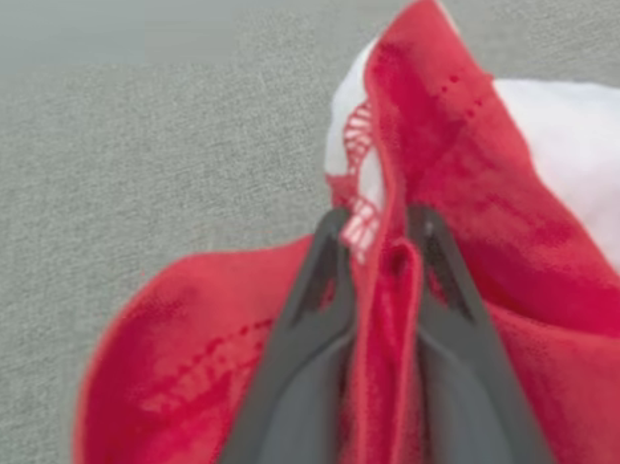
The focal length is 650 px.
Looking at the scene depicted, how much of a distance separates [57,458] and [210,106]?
149 mm

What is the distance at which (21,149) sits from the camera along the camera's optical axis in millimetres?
290

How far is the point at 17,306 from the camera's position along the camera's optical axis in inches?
8.88

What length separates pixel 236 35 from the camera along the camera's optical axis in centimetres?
32.9

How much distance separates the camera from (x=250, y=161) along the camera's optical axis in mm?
247

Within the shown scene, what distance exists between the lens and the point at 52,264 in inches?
9.23

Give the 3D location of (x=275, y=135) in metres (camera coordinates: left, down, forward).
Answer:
(0.013, -0.037, 0.255)

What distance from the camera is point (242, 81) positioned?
290 mm

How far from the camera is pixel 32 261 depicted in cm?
23.8

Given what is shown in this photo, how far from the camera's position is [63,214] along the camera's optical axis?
0.25 m

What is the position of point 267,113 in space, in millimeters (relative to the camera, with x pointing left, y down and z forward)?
(17, -48, 267)

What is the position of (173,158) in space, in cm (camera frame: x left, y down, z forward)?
(5.2, -2.9, 25.9)

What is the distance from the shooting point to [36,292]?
0.23m

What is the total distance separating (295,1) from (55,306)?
0.20 meters
